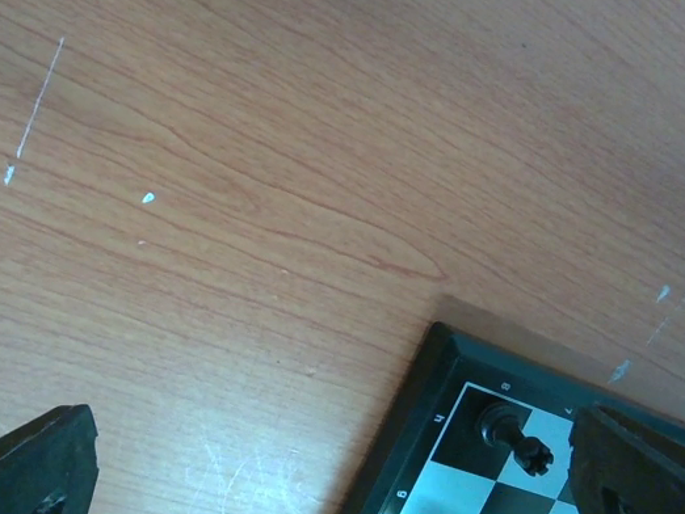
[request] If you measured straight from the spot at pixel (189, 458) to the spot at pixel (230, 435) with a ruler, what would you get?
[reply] 1.6 centimeters
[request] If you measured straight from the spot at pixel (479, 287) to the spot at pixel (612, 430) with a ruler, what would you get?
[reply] 11.9 centimeters
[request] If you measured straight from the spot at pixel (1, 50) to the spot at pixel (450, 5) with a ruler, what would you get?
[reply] 14.1 centimeters
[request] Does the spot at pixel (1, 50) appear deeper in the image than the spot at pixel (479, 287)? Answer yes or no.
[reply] No
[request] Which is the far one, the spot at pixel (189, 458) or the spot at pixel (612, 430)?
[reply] The spot at pixel (189, 458)
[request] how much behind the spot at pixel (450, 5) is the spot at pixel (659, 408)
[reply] 6.3 centimeters
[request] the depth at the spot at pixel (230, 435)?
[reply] 18.5 centimeters
